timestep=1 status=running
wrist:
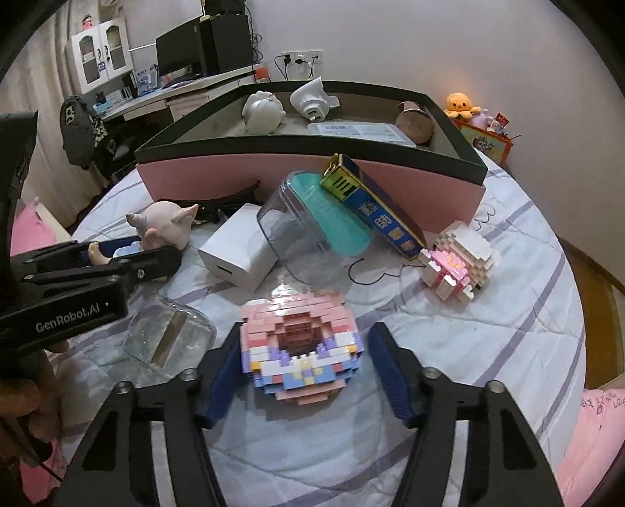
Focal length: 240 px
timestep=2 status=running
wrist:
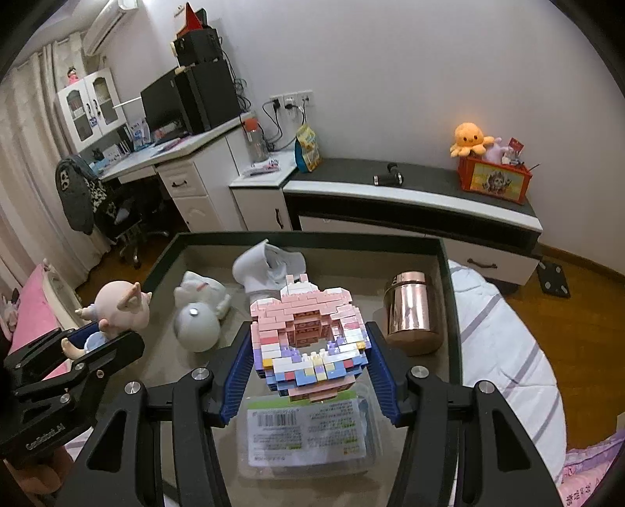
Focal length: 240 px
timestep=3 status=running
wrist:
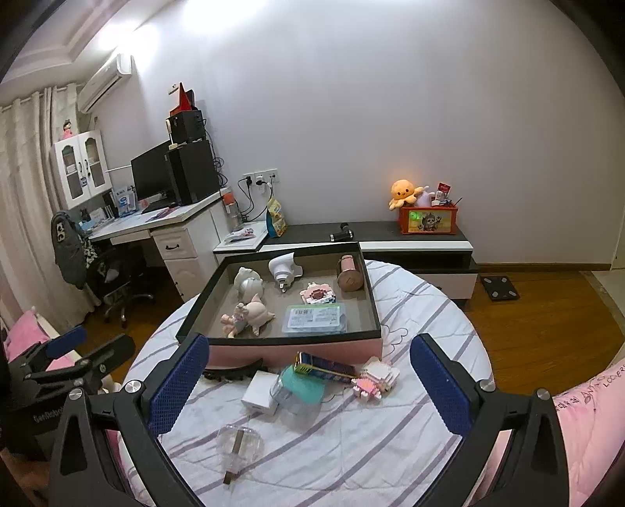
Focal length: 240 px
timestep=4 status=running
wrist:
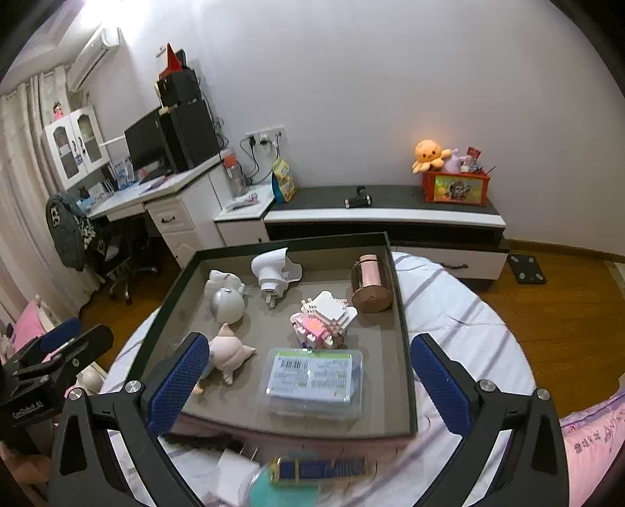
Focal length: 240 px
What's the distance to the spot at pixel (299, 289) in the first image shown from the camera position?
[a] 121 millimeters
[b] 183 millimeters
[a] 121 millimeters
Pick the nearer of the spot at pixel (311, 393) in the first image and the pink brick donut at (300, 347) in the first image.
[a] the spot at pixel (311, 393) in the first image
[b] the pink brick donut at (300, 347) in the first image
[a] the spot at pixel (311, 393) in the first image
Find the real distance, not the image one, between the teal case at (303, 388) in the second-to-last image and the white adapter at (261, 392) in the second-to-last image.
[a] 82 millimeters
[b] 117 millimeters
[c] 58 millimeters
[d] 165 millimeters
[c] 58 millimeters
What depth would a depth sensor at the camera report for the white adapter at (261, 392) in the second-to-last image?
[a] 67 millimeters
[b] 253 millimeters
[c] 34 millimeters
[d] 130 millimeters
[b] 253 millimeters
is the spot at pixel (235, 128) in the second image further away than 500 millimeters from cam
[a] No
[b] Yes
[b] Yes
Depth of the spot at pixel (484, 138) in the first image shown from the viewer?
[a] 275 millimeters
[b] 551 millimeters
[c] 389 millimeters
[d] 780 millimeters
[d] 780 millimeters
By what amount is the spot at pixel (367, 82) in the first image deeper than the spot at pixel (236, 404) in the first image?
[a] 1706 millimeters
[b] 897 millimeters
[b] 897 millimeters
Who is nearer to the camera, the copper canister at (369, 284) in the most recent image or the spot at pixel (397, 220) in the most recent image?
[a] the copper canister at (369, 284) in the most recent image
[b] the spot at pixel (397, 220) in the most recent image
[a] the copper canister at (369, 284) in the most recent image
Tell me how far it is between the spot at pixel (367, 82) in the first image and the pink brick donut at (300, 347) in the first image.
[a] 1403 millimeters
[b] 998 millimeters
[a] 1403 millimeters
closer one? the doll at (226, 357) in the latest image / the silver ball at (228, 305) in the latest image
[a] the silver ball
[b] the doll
[b] the doll
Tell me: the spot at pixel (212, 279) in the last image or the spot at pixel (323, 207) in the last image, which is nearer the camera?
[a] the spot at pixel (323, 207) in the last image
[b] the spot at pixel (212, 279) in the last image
[b] the spot at pixel (212, 279) in the last image
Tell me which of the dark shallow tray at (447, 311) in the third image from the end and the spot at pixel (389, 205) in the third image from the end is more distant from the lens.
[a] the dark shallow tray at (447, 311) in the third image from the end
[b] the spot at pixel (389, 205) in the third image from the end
[b] the spot at pixel (389, 205) in the third image from the end
